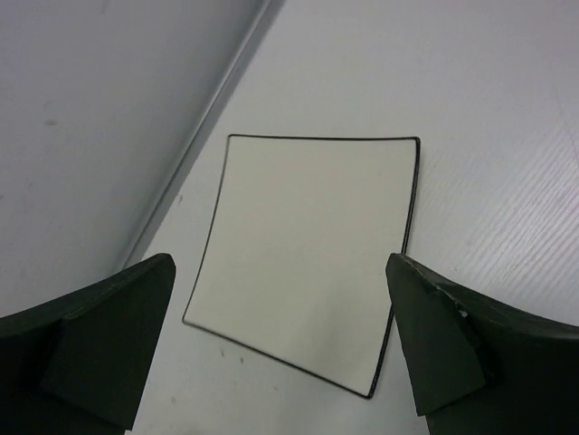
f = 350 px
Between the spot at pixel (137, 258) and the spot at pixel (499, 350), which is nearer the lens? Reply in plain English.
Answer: Of the spot at pixel (137, 258) and the spot at pixel (499, 350), the one nearer the lens is the spot at pixel (499, 350).
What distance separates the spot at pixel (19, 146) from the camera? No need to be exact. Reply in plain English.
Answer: The spot at pixel (19, 146) lies at roughly 38 centimetres from the camera.
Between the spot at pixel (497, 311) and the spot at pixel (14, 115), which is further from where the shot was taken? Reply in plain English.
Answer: Between the spot at pixel (14, 115) and the spot at pixel (497, 311), the one lying at greater depth is the spot at pixel (14, 115).
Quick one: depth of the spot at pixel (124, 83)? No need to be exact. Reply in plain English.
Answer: From the look of it, the spot at pixel (124, 83) is 42 centimetres from the camera.
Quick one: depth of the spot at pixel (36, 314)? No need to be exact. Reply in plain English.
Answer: The camera is separated from the spot at pixel (36, 314) by 8 centimetres.
